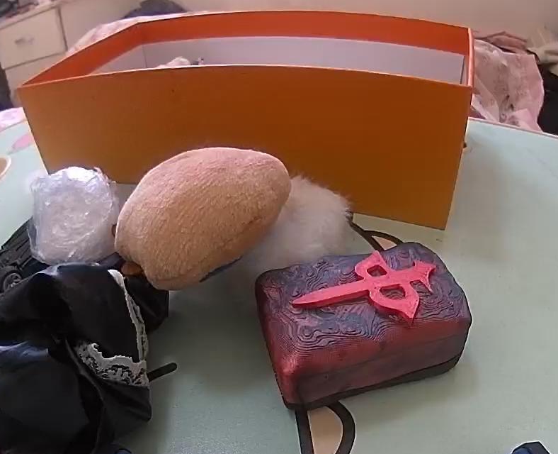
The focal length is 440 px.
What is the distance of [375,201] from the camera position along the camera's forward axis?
0.620 feet

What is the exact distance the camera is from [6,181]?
274 mm

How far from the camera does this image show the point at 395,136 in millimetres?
167

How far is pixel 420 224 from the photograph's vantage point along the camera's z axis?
0.623 ft

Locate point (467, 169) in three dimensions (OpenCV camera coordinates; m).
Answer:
(0.107, -0.037, 0.234)

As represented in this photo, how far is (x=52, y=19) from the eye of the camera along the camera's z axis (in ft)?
4.804

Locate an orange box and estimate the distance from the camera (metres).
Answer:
[252,124], 0.184 metres

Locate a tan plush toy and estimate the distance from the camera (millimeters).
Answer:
(202, 213), 123 millimeters

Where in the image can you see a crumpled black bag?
(61,365)

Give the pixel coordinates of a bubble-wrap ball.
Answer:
(71, 213)

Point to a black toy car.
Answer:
[1, 266]

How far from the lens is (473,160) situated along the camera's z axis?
0.797 feet

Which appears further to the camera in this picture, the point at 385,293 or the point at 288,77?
the point at 288,77

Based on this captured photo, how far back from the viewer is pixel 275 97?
0.565 ft

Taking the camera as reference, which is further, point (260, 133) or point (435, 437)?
point (260, 133)

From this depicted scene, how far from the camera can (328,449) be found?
114 millimetres

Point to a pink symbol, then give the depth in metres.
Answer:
(395, 294), 0.122 metres

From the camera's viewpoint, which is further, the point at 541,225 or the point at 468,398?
the point at 541,225

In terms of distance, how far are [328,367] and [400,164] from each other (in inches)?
3.84

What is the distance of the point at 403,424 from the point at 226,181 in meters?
0.090

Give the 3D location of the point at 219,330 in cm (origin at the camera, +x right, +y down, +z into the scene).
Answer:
(-2.2, 3.7, 15.4)

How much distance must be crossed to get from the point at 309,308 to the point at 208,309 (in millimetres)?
56

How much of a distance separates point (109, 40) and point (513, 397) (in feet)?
1.083
